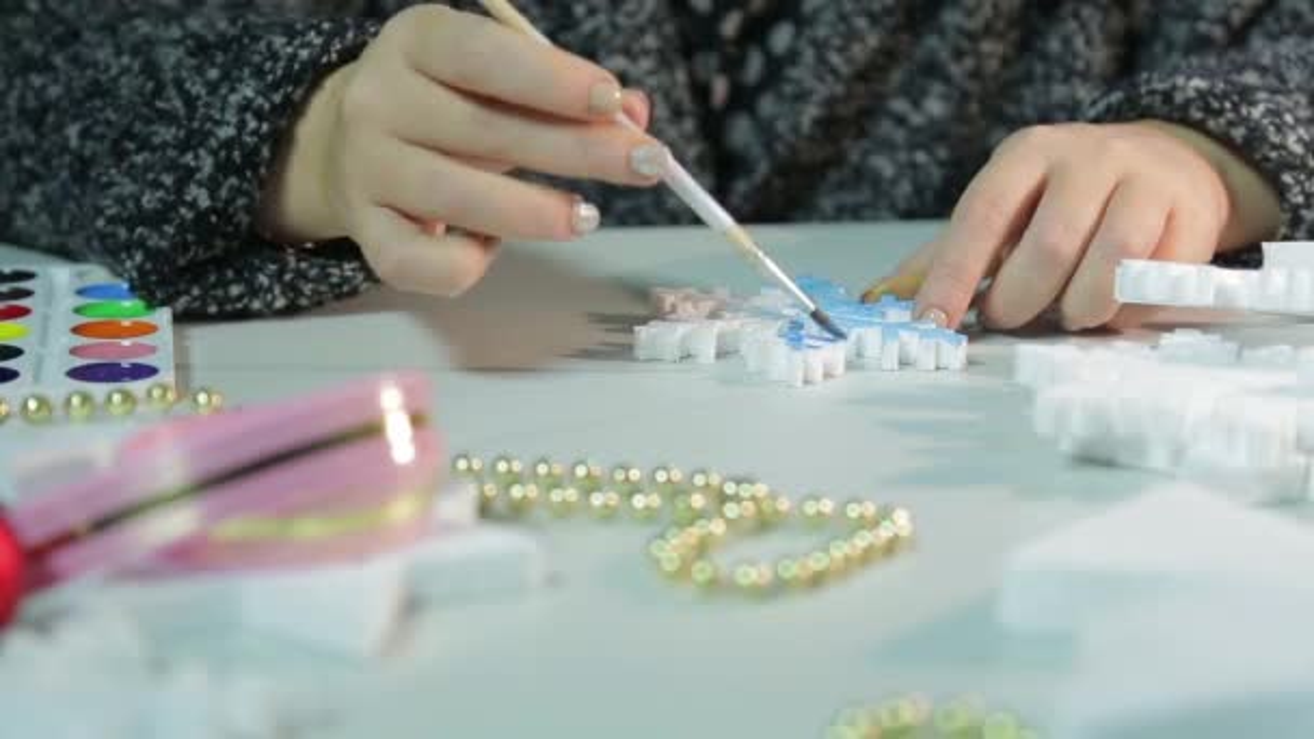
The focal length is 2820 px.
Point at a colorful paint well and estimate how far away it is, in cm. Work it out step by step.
Location: (113, 372)
Edge pixels: (68, 374), (158, 370)
Size in pixels = √((158 - 68)² + (374 - 370)²) = 90 px
Physical size ≈ 2.7 cm
Depth = focal length × physical size / size in pixels = 2820 × 2.7 / 90 = 84.6 cm
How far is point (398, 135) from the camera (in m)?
0.878
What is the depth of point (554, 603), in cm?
67.4
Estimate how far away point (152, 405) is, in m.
0.809
